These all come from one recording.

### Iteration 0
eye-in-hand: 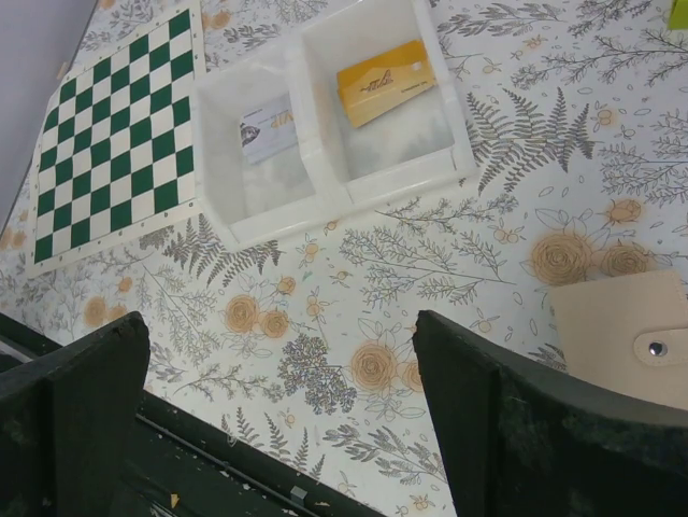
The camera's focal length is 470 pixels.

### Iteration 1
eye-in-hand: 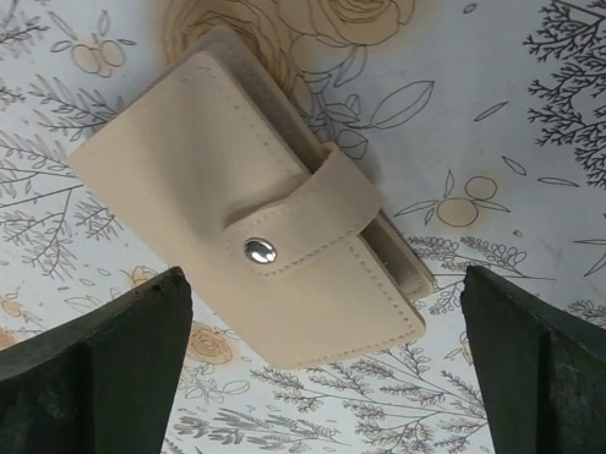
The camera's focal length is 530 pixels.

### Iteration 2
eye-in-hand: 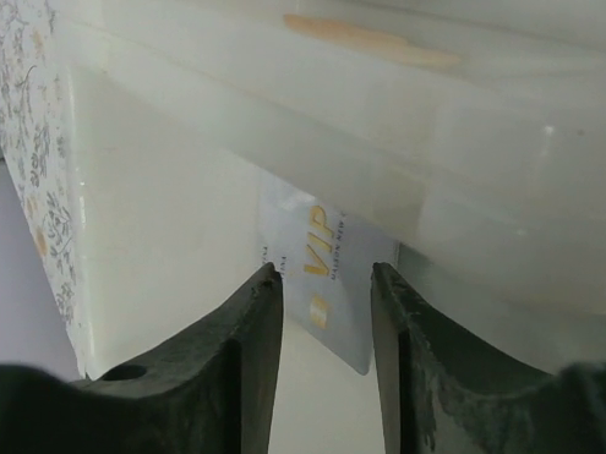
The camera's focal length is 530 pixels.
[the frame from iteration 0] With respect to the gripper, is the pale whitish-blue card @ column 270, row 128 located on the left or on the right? left
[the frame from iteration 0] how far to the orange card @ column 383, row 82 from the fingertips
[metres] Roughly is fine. 0.38
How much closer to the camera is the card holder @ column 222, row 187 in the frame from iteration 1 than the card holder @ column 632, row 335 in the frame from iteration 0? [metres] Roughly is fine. 0.17
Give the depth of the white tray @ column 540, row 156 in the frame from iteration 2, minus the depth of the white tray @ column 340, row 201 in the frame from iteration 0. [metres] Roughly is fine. -0.36
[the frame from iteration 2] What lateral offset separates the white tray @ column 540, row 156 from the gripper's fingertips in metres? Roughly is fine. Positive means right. 0.02
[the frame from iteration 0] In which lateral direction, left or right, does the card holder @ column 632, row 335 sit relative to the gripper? right
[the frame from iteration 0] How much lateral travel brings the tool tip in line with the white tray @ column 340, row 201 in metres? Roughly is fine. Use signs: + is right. 0.05
